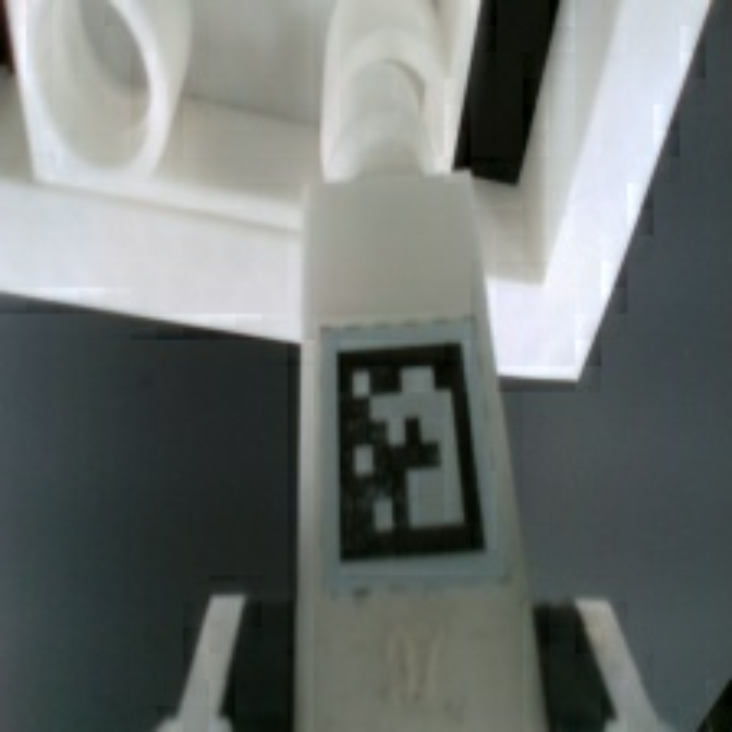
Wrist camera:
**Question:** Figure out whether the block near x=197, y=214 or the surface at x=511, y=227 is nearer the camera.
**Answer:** The block near x=197, y=214

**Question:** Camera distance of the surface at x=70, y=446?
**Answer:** Approximately 19.8 cm

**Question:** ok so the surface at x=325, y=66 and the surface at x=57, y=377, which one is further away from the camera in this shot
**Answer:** The surface at x=57, y=377

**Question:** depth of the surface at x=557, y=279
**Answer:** Approximately 14.2 cm

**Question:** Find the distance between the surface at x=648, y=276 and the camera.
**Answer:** Approximately 17.9 cm

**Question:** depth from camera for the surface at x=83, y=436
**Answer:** Approximately 19.7 cm

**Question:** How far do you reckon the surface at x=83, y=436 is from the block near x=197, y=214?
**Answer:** Approximately 10.0 cm

